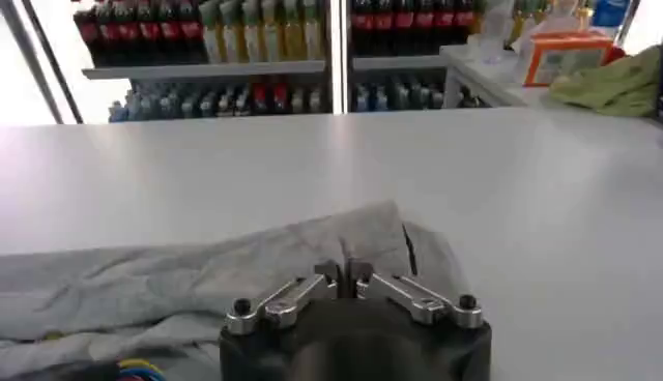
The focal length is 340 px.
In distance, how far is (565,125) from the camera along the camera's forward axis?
534 mm

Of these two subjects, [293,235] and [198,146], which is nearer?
[293,235]

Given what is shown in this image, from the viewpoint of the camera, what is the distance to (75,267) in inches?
11.57

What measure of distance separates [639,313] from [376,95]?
47.97 inches

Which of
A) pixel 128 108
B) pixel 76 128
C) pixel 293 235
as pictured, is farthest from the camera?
pixel 128 108

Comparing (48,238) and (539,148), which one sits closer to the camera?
(48,238)

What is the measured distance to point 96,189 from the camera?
40.3cm

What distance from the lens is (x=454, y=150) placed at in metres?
0.468

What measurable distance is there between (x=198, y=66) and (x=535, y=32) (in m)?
1.051

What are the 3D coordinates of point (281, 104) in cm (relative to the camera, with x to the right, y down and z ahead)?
(-20.8, -35.4, 130.9)

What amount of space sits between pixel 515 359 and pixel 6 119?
2.809 meters

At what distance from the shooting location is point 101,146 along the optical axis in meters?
0.504

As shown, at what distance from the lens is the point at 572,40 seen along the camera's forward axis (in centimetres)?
66.0

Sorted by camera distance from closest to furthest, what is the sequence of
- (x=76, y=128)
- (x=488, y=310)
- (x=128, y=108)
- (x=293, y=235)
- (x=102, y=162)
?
1. (x=488, y=310)
2. (x=293, y=235)
3. (x=102, y=162)
4. (x=76, y=128)
5. (x=128, y=108)

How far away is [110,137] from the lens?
1.748 feet

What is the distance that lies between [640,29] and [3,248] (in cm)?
185.4

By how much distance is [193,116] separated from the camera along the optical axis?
1337mm

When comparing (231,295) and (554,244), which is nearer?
(231,295)

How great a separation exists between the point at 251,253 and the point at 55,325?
147 millimetres

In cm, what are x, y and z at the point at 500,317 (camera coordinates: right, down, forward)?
(11.9, 8.7, 24.5)

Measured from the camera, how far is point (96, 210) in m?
0.368

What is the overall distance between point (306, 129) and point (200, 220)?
0.244 m

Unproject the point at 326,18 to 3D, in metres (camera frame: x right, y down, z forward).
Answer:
(-0.029, -0.596, 1.139)
